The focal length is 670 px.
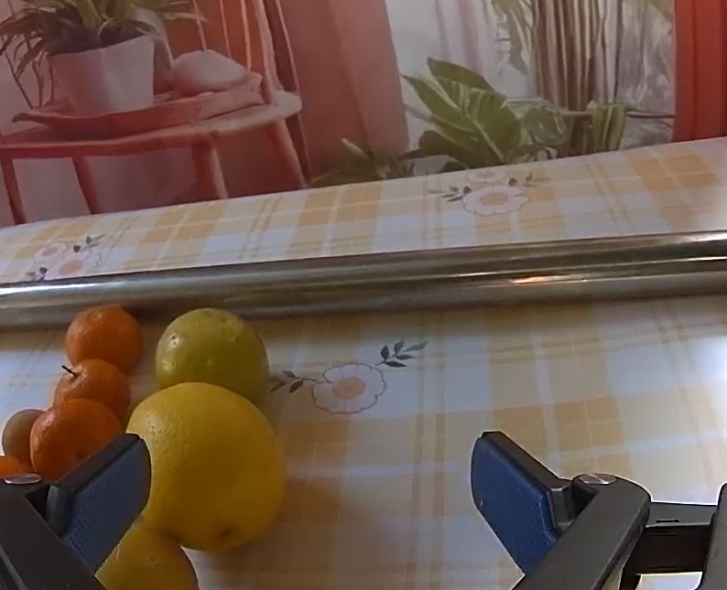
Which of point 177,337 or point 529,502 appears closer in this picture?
point 529,502

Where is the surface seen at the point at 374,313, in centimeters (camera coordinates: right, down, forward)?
(0.5, 0.9, 32.4)

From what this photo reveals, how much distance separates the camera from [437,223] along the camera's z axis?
38.9 cm

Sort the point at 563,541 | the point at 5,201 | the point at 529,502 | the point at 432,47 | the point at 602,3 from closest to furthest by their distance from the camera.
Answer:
the point at 563,541
the point at 529,502
the point at 602,3
the point at 432,47
the point at 5,201

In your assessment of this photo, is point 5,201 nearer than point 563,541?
No

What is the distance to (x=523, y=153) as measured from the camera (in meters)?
0.698

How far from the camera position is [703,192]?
368 mm

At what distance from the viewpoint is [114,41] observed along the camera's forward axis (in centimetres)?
69.8

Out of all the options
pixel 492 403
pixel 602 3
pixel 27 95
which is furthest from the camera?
pixel 27 95

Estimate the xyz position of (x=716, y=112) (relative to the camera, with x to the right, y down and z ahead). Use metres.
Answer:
(0.358, -0.180, 0.613)

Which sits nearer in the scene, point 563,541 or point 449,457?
point 563,541

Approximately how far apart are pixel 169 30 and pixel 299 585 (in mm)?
633

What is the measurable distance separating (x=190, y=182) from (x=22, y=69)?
25.8 cm

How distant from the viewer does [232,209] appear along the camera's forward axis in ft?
1.487

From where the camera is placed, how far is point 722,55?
581mm

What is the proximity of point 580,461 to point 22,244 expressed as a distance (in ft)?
1.367

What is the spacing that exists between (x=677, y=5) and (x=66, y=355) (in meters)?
0.595

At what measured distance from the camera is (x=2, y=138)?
0.801m

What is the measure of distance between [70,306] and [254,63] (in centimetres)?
43.8

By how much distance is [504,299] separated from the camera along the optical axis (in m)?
0.303

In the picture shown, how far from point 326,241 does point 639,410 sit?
207mm

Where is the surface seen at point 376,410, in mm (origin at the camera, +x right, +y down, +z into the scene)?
(6, 47, 277)

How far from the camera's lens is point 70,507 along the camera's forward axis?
9.3cm
